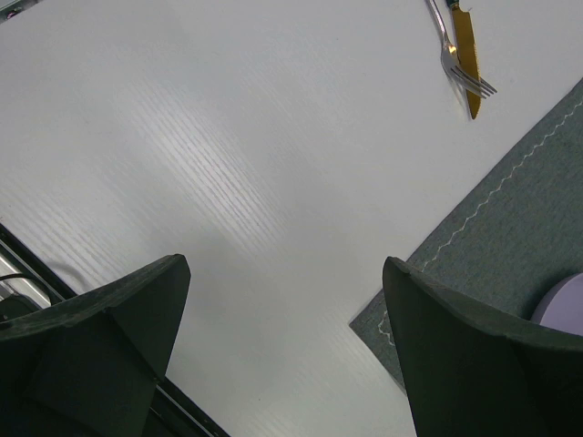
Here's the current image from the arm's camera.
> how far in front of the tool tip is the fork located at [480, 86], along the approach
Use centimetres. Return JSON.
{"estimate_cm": 25.5}
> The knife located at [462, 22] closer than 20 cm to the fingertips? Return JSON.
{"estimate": false}
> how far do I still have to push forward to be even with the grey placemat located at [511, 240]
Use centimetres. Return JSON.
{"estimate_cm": 15.6}
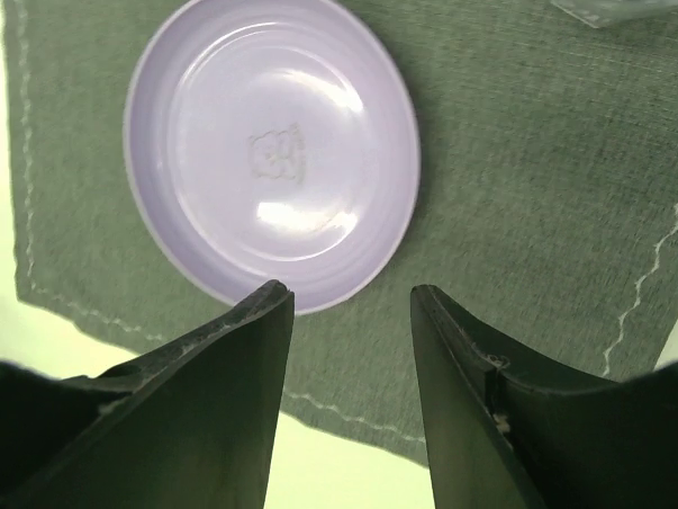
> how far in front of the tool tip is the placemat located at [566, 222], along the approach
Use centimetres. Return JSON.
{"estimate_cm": 8.1}
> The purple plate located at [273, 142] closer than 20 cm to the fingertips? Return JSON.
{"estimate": true}
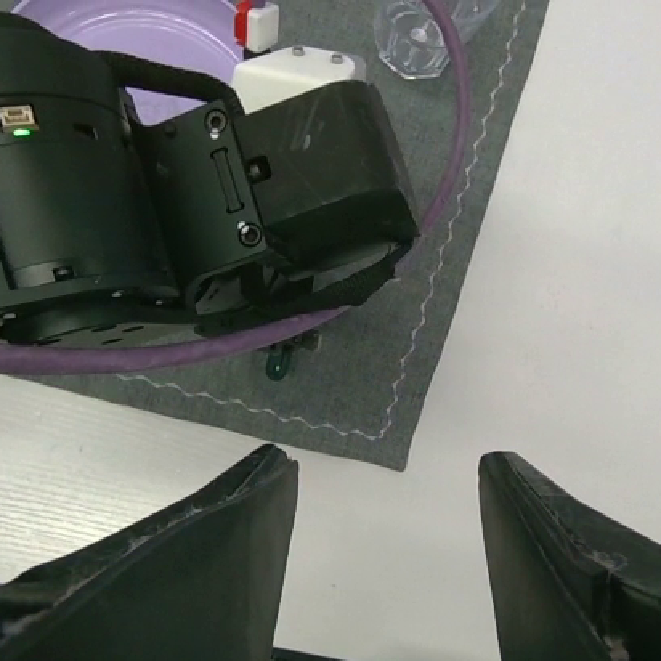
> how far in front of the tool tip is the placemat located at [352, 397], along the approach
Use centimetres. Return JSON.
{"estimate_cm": 20.3}
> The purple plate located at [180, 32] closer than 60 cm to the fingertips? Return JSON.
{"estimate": true}
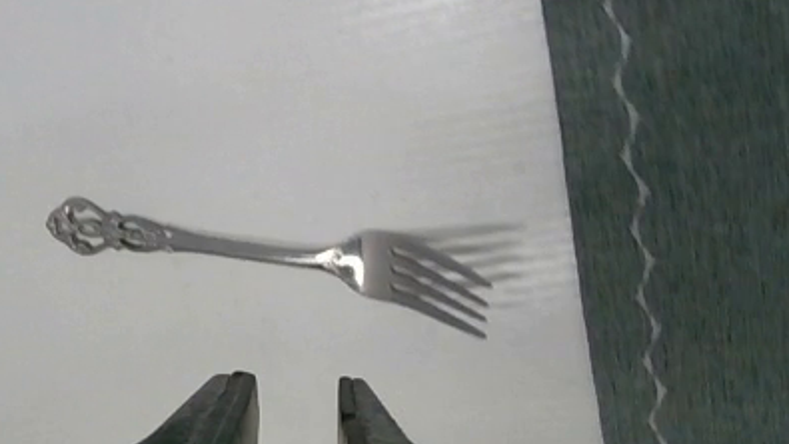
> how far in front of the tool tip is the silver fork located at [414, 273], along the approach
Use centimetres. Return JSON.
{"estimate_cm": 10.6}
